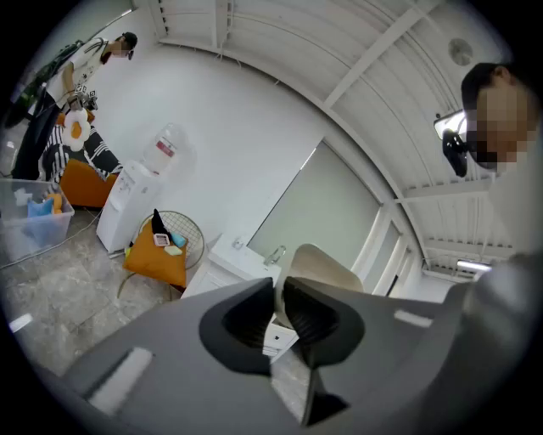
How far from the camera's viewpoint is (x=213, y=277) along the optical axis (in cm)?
66.5

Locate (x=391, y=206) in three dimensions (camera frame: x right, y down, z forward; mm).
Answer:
(1988, -161, 1696)

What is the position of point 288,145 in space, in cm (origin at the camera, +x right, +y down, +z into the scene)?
(17.1, -76.7, 127.8)

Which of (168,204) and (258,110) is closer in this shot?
(168,204)

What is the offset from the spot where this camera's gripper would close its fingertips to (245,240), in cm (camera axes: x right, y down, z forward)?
(-26.6, 17.6, 106.3)

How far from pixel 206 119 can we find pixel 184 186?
2.487ft

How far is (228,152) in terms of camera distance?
3.720 ft

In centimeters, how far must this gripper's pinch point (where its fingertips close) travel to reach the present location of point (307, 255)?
4.0

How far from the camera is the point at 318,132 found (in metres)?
1.372

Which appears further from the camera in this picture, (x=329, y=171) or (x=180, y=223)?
(x=329, y=171)

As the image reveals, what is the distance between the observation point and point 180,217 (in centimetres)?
101.0

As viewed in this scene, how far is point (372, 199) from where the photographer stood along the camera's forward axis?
178.0cm

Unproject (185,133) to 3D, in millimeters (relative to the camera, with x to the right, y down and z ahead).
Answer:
(-788, -744, 900)

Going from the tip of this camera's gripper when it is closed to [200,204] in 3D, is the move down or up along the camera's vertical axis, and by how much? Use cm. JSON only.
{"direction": "up", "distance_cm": 16.4}

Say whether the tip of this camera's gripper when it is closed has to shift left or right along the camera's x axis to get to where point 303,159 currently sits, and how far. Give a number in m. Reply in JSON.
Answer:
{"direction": "right", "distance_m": 0.323}

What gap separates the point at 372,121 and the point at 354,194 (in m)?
0.997

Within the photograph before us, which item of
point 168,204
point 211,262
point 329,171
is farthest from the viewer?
point 329,171

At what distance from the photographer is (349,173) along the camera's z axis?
165.7 cm

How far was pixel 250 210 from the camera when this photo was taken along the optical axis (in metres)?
1.185

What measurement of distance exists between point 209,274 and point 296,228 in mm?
1037

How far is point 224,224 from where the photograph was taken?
1129 millimetres

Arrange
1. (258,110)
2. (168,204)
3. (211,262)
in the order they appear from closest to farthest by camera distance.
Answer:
(211,262) → (168,204) → (258,110)

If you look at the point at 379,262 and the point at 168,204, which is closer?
the point at 168,204

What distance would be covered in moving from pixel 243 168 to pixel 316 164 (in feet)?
3.041

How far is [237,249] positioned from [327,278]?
1.033 metres

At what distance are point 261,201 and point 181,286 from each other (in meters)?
0.969

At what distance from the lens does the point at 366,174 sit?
1561mm
